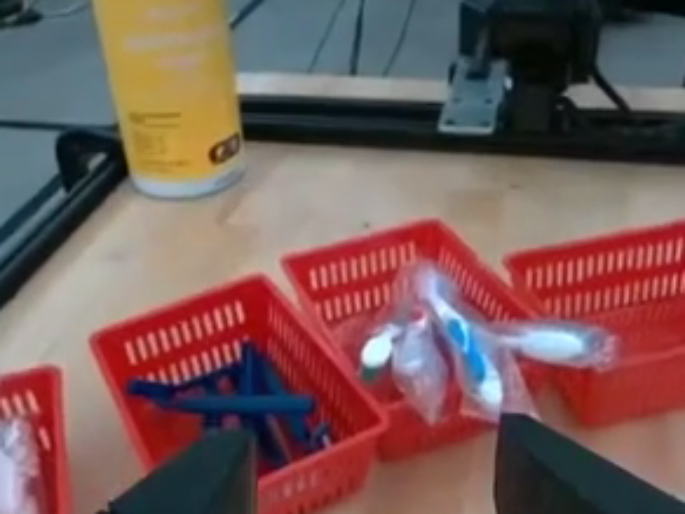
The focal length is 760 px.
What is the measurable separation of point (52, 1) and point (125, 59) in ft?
14.29

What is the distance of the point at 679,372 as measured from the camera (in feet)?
1.35

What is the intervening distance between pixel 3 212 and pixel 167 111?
2061 mm

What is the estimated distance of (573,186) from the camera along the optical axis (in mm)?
665

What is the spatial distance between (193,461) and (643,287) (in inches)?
18.81

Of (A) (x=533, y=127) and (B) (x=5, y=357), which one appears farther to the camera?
(A) (x=533, y=127)

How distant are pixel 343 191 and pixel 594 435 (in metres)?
0.33

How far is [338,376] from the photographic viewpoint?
0.39m

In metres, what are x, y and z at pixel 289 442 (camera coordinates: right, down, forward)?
(-0.029, 0.100, 0.405)

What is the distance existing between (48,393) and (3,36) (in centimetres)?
415.5

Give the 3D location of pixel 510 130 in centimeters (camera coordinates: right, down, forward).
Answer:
(15.4, -11.6, 72.2)

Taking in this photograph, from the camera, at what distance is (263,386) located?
44.2cm

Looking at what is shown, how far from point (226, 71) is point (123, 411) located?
36.1cm

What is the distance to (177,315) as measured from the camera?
0.45 metres

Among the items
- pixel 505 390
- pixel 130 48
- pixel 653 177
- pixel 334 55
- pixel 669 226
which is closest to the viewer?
pixel 505 390

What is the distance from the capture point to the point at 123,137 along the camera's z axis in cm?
67.1

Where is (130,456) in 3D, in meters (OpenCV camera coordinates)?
(-0.123, 0.115, 0.425)

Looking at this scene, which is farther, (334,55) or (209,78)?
(334,55)

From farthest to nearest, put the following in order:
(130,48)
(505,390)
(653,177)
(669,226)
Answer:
1. (653,177)
2. (130,48)
3. (669,226)
4. (505,390)

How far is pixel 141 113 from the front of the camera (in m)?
0.63

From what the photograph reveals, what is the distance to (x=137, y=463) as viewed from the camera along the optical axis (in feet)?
1.38

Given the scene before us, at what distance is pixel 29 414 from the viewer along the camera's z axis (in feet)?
1.32

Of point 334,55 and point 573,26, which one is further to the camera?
point 334,55
